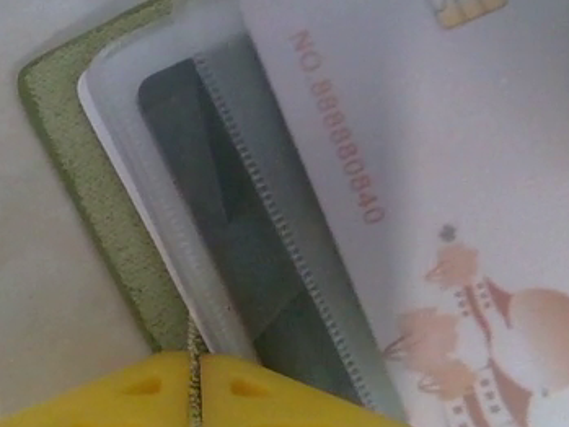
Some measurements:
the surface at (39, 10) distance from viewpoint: 9.2 cm
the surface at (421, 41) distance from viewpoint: 7.9 cm
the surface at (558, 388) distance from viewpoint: 8.4 cm
